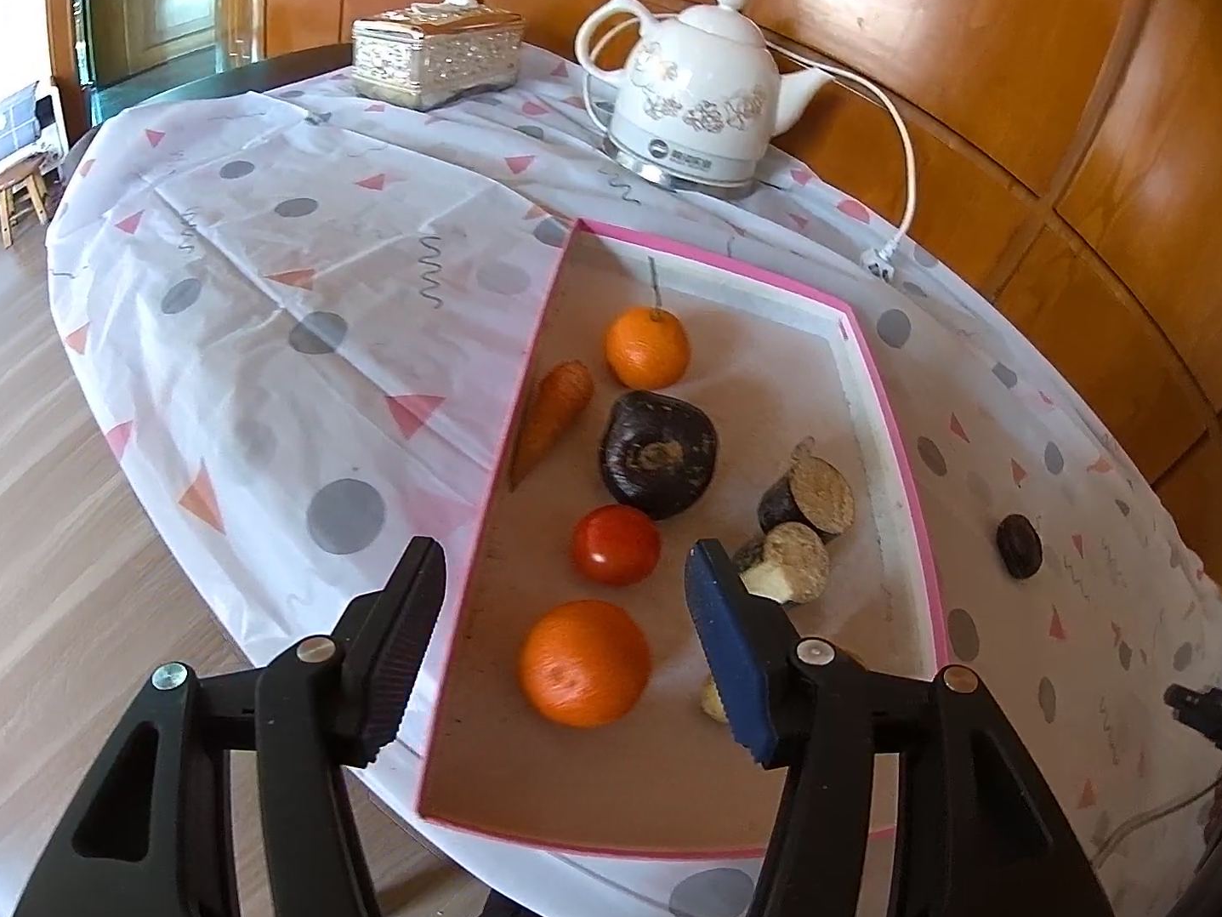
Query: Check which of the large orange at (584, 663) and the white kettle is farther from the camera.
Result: the white kettle
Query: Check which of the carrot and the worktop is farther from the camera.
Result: the worktop
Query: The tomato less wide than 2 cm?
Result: nope
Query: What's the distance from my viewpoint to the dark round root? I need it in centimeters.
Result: about 19.5 cm
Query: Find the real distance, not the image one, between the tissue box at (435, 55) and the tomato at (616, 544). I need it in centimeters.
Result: about 49.7 cm
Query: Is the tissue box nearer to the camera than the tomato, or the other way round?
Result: the tomato
